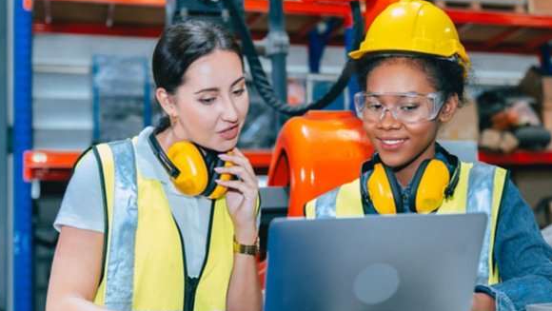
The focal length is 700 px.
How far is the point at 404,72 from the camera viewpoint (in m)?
1.84

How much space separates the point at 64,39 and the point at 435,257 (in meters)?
3.89

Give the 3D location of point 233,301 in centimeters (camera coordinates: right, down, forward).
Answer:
(-11, 38, 181)

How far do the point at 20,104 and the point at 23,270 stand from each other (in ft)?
2.72

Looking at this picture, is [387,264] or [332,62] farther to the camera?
[332,62]

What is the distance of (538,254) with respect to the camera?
1.65 meters

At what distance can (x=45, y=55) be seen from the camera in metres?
4.48

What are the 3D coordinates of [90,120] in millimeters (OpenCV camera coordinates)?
(-1038, -197, 3896)

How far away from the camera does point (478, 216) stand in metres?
1.08

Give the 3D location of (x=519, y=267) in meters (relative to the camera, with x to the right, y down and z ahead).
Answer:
(0.58, 0.27, 1.66)

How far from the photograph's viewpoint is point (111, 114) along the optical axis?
3.74 m

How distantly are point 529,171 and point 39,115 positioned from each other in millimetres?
3025

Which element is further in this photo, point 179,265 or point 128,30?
point 128,30

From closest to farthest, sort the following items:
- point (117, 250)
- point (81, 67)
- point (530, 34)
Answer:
point (117, 250) → point (81, 67) → point (530, 34)

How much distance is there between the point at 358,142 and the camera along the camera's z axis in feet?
7.36

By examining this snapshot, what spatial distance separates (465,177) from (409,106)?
0.24 metres

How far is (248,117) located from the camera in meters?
3.89

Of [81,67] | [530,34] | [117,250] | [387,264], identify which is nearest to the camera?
[387,264]

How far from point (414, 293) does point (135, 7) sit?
328cm

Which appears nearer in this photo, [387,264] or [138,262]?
[387,264]

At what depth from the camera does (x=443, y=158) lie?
189cm

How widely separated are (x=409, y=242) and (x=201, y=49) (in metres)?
0.86

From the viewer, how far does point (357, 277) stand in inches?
42.0
